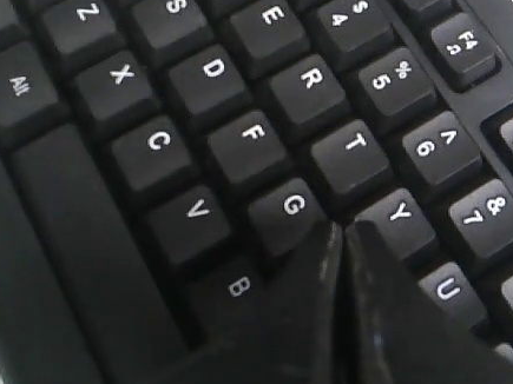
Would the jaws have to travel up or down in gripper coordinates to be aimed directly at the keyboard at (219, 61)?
It's up in the gripper's frame.
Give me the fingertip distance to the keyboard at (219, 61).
Around 0.060m to the keyboard at (219, 61).
